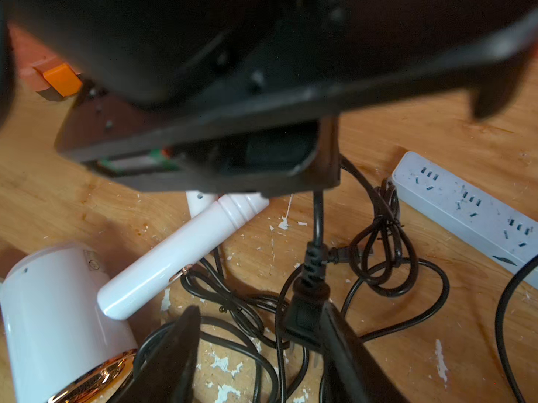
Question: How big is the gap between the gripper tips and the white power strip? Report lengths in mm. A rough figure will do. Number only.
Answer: 260

